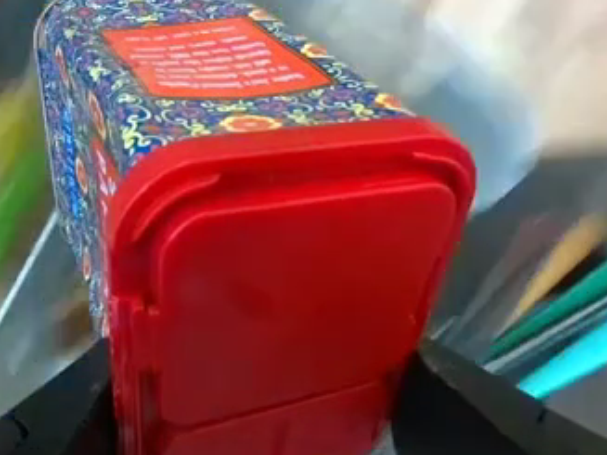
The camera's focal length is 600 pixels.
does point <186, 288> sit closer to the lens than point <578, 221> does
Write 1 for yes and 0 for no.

1

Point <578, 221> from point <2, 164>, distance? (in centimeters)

Approximately 29.4 cm

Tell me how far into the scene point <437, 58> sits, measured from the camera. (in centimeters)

Approximately 30.8 cm

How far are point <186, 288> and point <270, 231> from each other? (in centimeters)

Approximately 1.1 cm

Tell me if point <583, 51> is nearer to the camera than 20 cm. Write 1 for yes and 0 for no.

0

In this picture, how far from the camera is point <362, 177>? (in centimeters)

Approximately 7.0 cm

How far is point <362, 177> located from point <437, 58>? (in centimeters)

Approximately 25.6 cm

